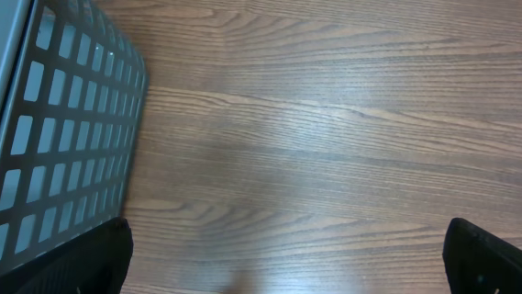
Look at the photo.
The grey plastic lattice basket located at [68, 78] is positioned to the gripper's left.
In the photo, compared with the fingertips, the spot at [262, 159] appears higher.
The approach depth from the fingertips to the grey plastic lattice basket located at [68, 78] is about 15 cm.
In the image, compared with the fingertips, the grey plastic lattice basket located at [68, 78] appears higher.
